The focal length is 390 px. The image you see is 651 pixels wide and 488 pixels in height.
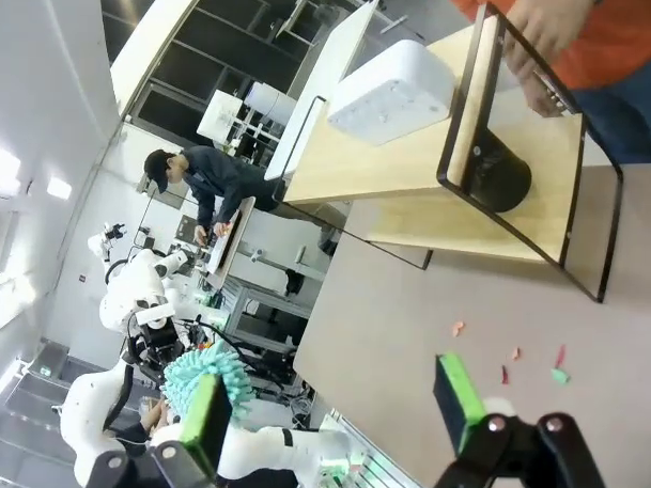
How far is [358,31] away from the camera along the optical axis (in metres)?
1.23

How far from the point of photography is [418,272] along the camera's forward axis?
31.41 inches

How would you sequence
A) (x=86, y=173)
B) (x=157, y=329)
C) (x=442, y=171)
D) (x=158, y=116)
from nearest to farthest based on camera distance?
(x=442, y=171) < (x=157, y=329) < (x=86, y=173) < (x=158, y=116)

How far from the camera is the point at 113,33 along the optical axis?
13.965ft

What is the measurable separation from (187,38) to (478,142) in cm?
595.9

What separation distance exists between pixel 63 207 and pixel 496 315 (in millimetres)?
4738

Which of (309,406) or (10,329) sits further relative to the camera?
(10,329)

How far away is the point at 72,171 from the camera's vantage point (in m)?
3.67

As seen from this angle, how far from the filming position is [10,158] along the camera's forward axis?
2.04m

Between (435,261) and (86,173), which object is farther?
(86,173)

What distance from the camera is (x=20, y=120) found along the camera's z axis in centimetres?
201.0

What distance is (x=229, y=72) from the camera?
17.394 ft

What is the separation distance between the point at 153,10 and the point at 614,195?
5988mm

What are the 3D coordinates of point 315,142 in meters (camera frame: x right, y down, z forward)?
(-0.015, -0.167, 0.617)

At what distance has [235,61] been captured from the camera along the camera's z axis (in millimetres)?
5316

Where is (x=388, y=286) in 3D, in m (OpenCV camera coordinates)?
(0.145, 0.098, 0.870)

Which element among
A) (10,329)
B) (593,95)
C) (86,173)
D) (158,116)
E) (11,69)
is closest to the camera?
(593,95)

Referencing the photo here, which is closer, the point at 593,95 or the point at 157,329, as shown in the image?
the point at 593,95

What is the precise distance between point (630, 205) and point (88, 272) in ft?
18.81

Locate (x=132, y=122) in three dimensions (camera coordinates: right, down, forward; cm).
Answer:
(-272.7, -174.2, 477.9)

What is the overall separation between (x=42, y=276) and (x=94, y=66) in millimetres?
2566

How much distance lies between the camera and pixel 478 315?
0.62 m

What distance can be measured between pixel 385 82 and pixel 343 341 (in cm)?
73.3
